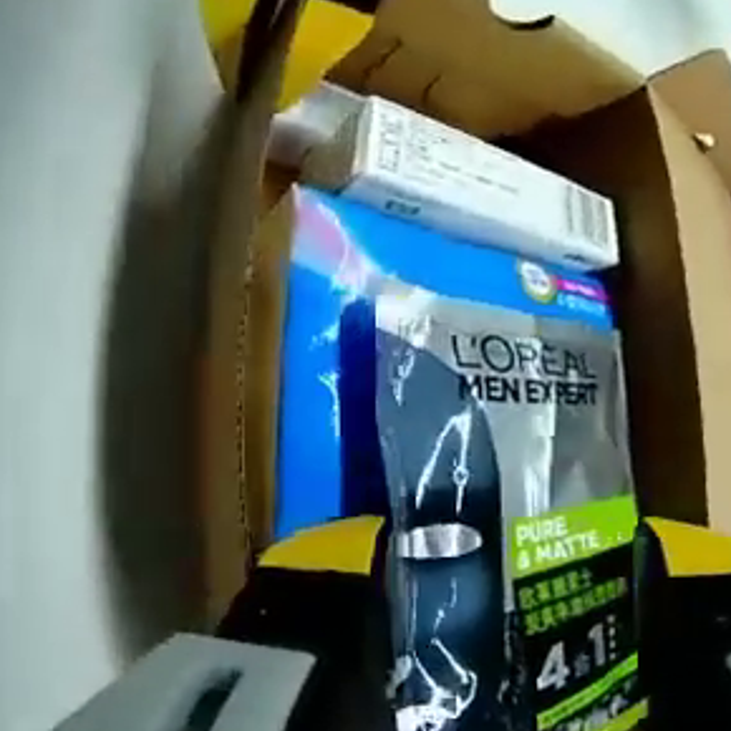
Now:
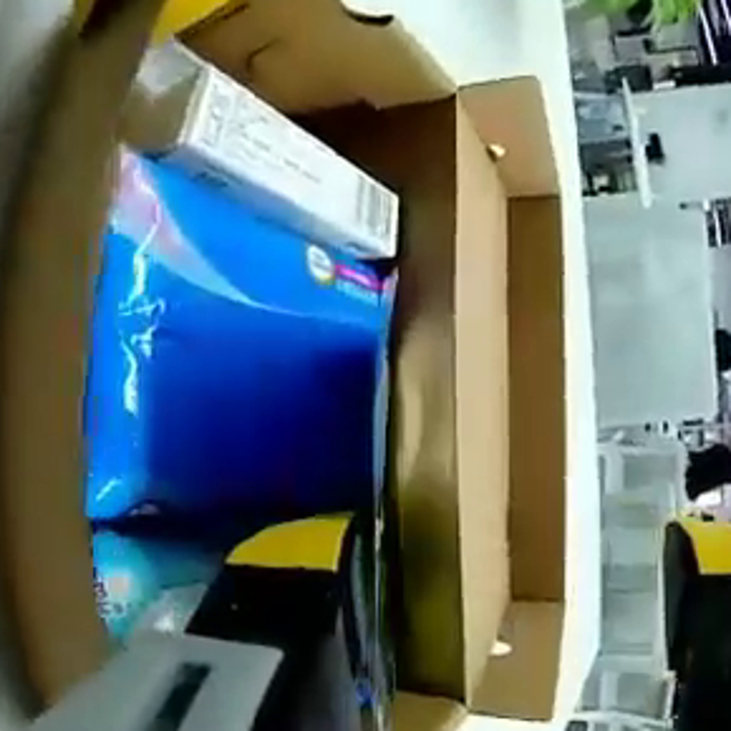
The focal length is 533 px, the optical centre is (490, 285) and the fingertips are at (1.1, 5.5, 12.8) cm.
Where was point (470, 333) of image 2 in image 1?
[708, 335]
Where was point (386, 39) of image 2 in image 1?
[555, 42]
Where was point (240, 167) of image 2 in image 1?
[427, 189]
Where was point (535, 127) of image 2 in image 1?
out of view
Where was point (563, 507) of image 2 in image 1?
out of view
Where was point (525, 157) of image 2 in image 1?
out of view
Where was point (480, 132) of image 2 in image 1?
[682, 122]
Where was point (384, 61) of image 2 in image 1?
[560, 67]
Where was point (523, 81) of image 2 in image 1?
[710, 57]
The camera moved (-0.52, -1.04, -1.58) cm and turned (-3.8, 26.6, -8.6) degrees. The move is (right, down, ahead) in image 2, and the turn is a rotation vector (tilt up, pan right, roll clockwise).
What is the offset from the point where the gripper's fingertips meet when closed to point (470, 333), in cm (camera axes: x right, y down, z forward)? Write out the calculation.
Match in image 1: (708, 335)
Lens distortion: too large to triangulate
Depth ≈ 25.1 cm
Right of the camera = (x − centre x) × depth / focal length = (470 − 490) × 25.1 / 533 = -0.9 cm
Down from the camera = (y − centre y) × depth / focal length = (333 − 285) × 25.1 / 533 = 2.3 cm
From the fingertips = (right, down, depth) − fingertips = (-0.9, 2.3, 25.1) − (1.1, 5.5, 12.8) = (-2.0, -3.2, 12.3) cm
Would closing now pinch that exact spot? no
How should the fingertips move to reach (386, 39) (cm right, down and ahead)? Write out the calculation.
Match in image 1: (555, 42)
Lens distortion: too large to triangulate
Depth ≈ 20.0 cm
Right of the camera ≈ -4.3 cm
Down from the camera ≈ -10.2 cm
From the fingertips = (right, down, depth) − fingertips = (-4.3, -10.2, 20.0) − (1.1, 5.5, 12.8) = (-5.4, -15.7, 7.2) cm
Would closing now pinch that exact spot? no
